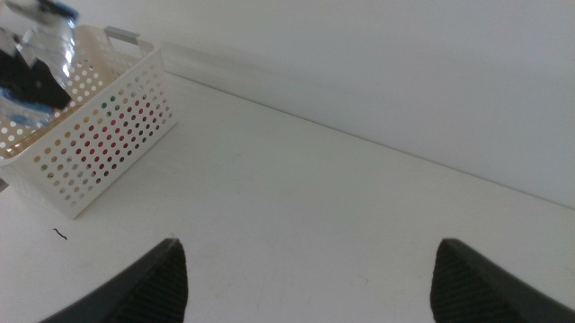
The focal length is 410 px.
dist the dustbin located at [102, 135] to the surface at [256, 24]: 10.4 inches
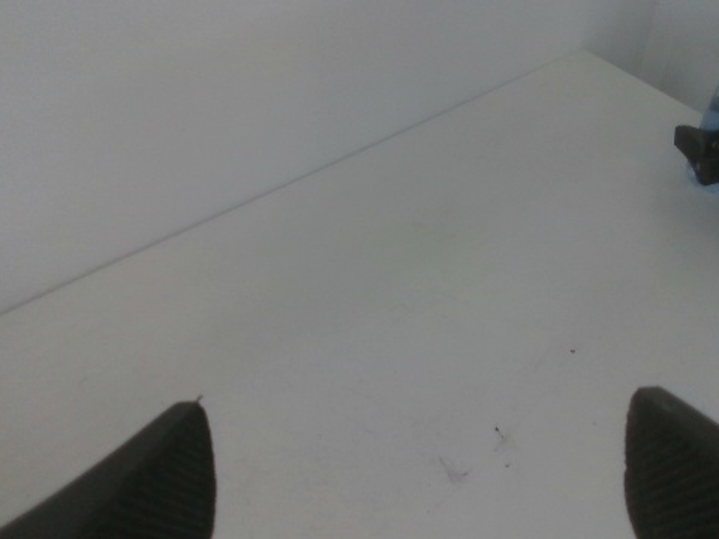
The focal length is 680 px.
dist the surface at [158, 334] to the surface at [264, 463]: 6.6 inches
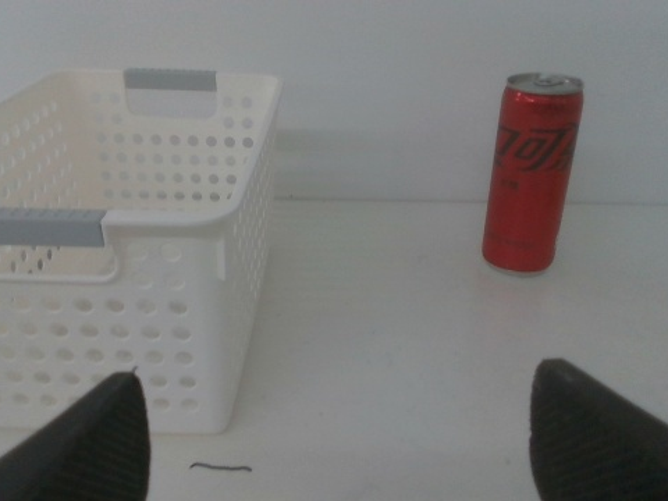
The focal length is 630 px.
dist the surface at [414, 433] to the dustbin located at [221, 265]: 6.0 inches
